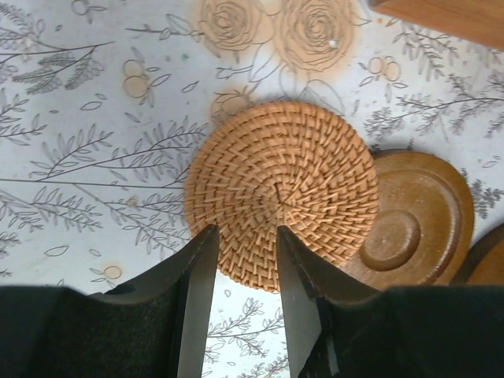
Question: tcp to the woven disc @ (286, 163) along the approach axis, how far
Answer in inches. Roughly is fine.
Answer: 1 inch forward.

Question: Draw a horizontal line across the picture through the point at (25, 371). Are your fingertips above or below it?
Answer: In the picture, the fingertips are above the point at (25, 371).

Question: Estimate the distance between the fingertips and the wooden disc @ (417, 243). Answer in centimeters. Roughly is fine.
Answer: Around 11 centimeters to the wooden disc @ (417, 243).

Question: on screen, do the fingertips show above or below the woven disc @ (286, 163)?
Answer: The fingertips appear below the woven disc @ (286, 163) in the picture.

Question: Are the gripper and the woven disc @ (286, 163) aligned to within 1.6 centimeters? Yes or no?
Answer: no

